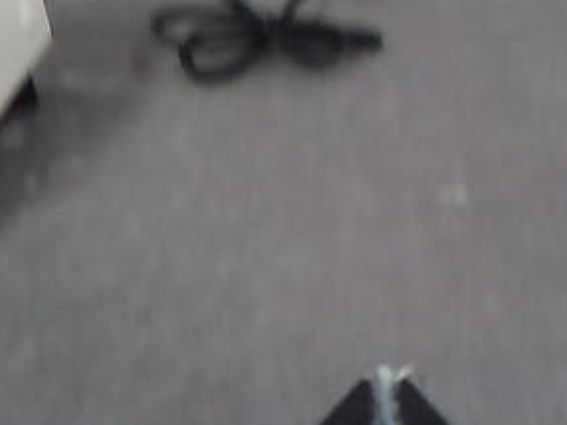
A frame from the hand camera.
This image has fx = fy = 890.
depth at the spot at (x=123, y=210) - 43.1 centimeters.
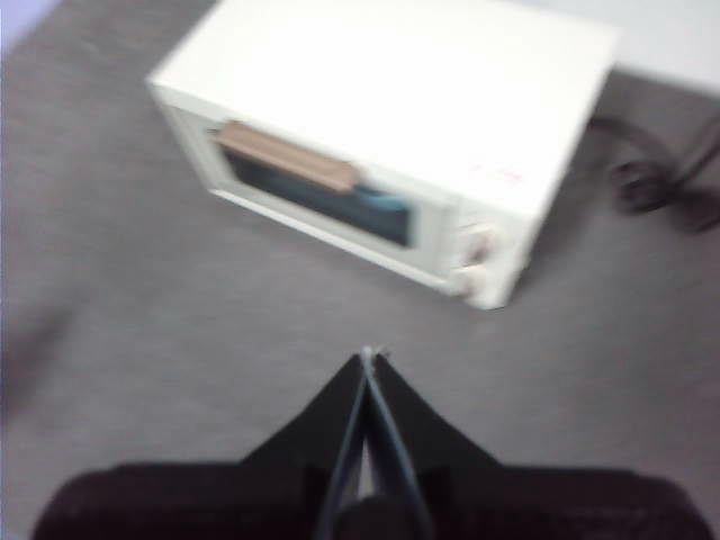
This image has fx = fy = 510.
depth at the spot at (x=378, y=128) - 40.2 centimeters.
